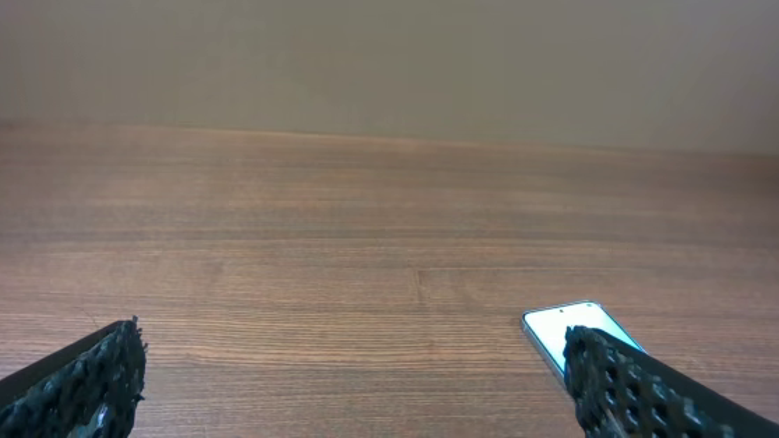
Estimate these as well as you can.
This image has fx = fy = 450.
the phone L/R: right
